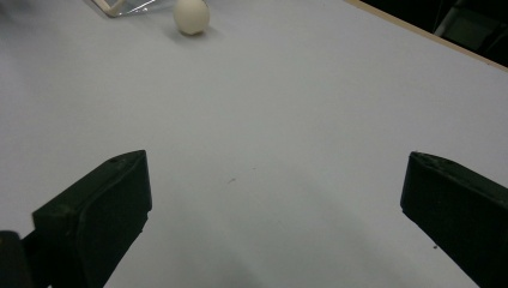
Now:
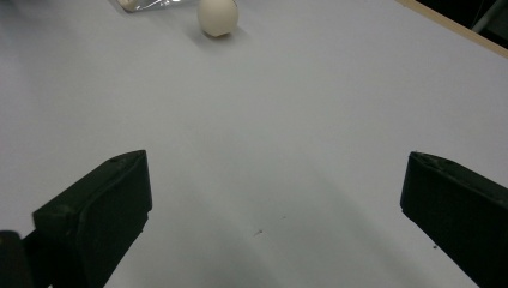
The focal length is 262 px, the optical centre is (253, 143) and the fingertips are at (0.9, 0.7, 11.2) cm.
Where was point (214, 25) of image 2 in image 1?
[188, 24]
